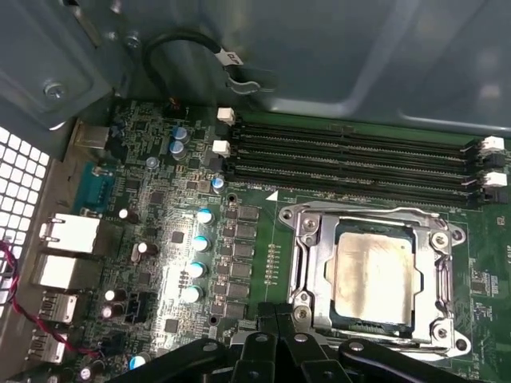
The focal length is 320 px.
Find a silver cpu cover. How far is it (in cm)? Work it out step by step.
Location: (375, 285)
Opposite edges: (290, 275), (452, 286)
Span in the image = √((452 - 290)² + (286 - 275)²) = 162 px
Actual span ≈ 8.3 cm
Distance = focal length × actual span / span in the image = 320 × 8.3 / 162 = 16.4 cm
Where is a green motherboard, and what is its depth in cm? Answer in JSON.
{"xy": [168, 195], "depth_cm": 18.2}
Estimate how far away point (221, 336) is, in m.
0.163
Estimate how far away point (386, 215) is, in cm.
17.4
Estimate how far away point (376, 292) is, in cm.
15.9
